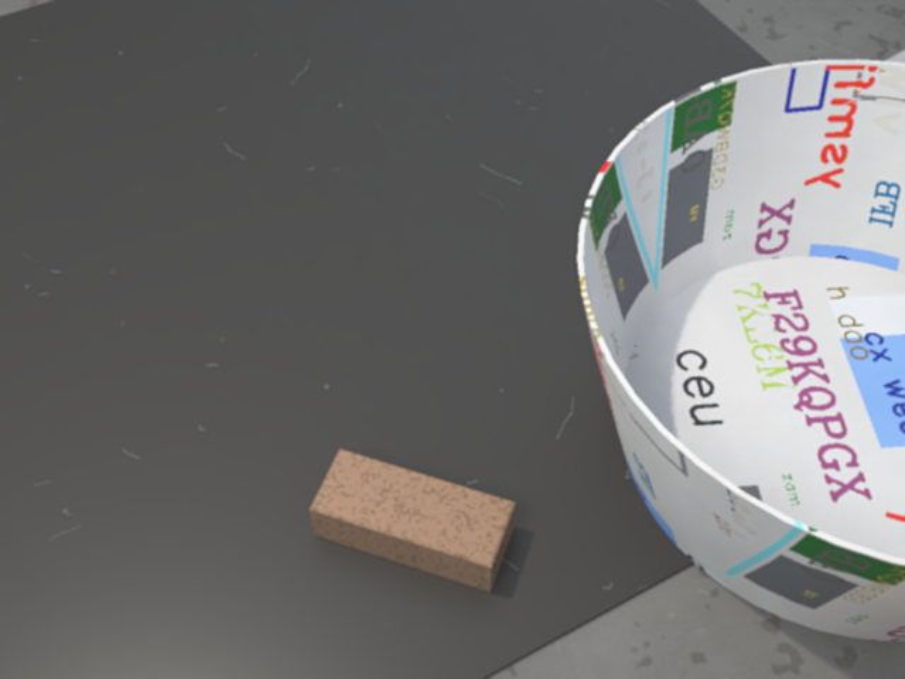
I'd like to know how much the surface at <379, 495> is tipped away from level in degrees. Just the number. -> 0
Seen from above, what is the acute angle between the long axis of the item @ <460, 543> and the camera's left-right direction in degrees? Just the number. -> 20
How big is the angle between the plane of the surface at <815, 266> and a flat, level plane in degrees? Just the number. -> 0
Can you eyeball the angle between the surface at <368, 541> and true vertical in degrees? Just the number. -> 0
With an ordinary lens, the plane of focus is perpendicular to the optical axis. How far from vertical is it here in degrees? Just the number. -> 51
